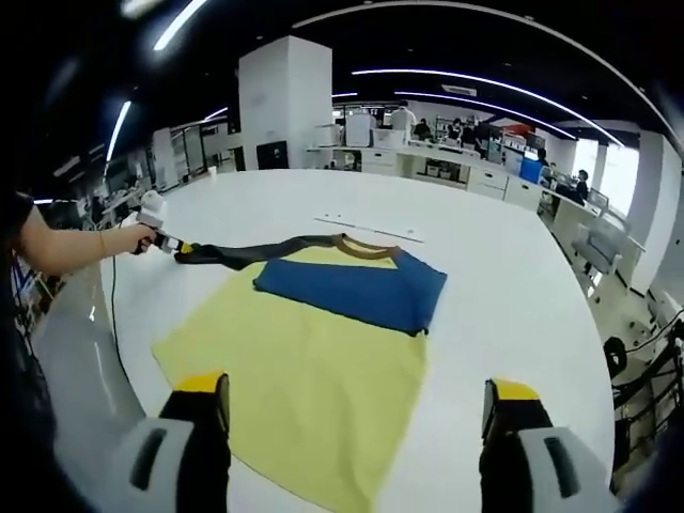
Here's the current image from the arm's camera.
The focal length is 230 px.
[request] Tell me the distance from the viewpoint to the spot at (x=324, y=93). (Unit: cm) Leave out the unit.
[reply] 246
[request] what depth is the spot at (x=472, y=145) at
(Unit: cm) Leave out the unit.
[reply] 390
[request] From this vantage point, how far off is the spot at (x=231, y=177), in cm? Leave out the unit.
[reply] 121
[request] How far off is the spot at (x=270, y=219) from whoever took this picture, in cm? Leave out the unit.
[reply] 60
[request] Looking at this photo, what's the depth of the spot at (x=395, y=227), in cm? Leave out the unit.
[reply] 54
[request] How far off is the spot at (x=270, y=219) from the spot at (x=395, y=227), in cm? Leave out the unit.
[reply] 35
